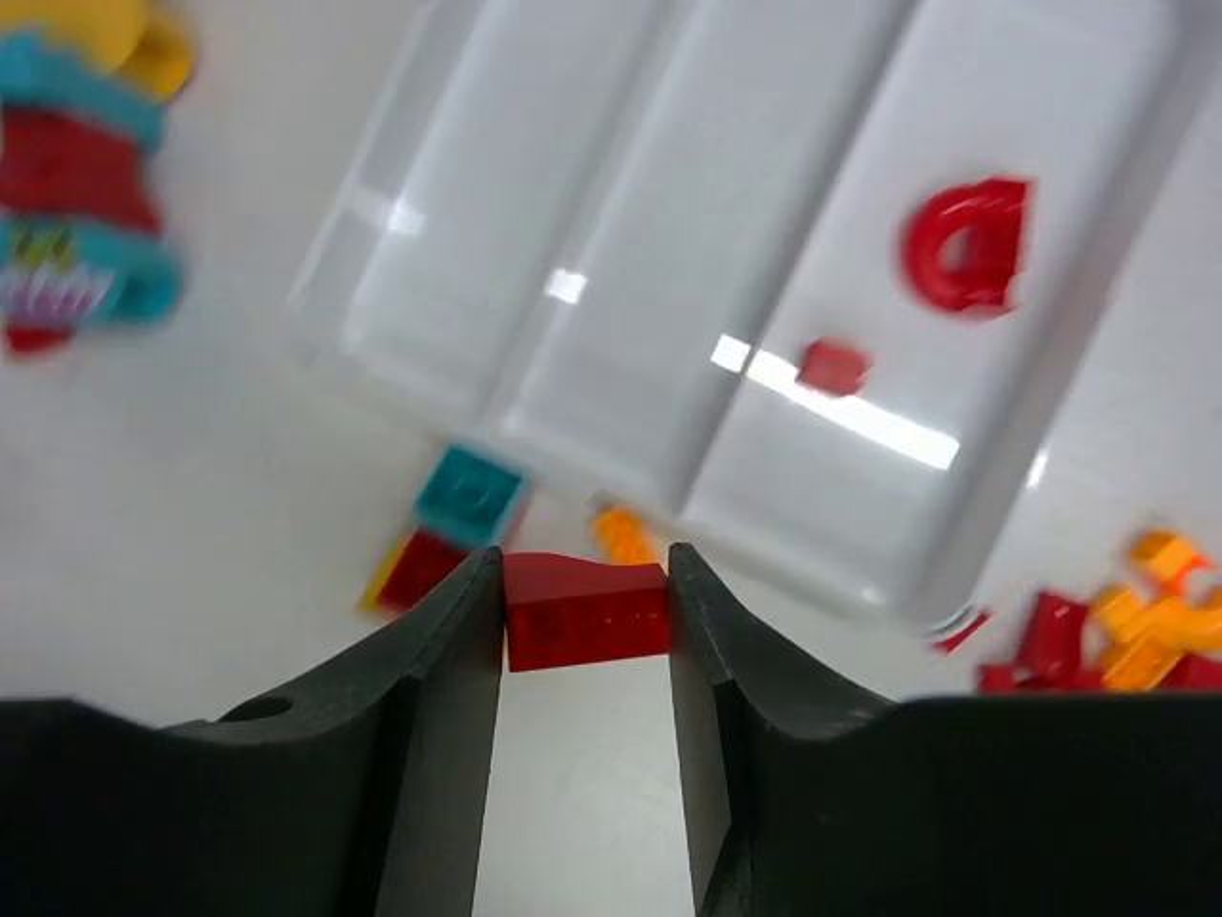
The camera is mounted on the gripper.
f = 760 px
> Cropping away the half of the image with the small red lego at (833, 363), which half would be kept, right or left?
Left.
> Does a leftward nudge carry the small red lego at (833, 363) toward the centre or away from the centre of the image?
Toward the centre.
